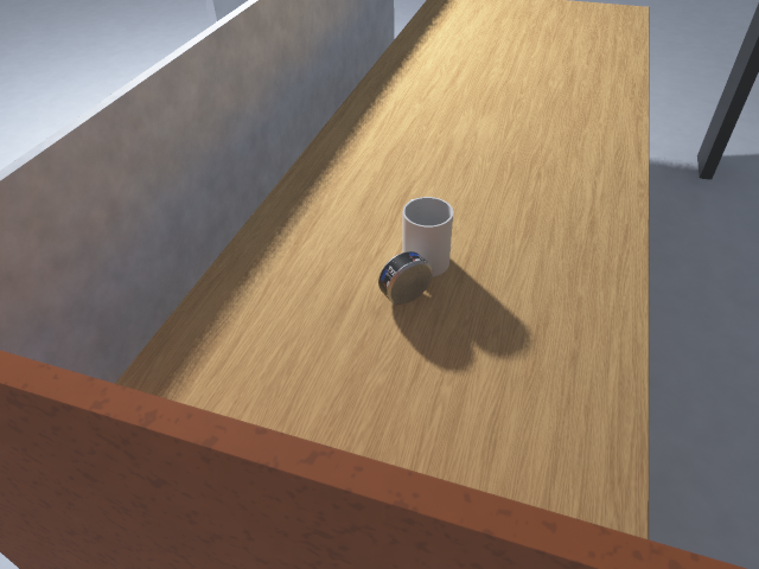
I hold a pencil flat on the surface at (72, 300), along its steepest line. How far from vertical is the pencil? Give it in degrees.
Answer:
0
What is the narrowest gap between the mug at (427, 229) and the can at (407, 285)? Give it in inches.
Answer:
0.5
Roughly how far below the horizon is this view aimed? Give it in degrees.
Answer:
43
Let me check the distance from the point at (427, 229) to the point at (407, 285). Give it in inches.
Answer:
3.7
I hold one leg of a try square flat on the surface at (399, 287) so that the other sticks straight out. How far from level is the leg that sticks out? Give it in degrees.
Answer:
1
